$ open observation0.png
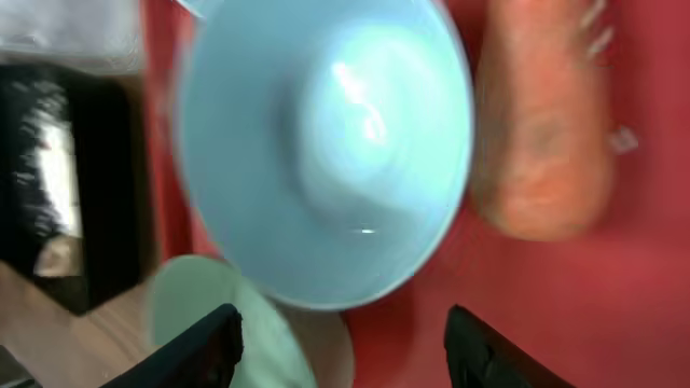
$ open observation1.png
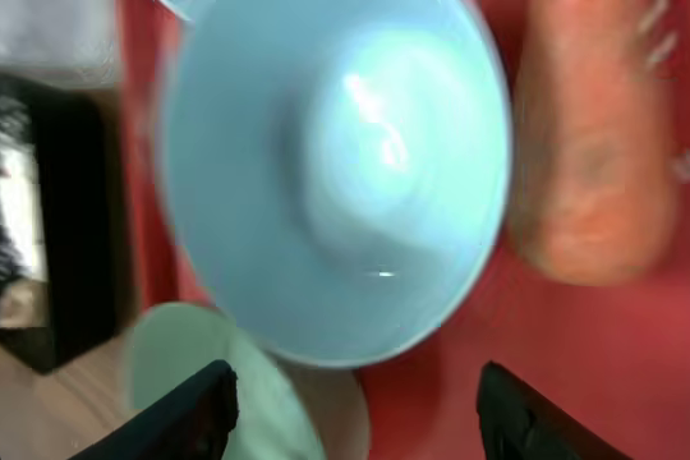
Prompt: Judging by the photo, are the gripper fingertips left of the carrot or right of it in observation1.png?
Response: left

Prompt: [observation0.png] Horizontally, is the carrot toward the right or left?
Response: right

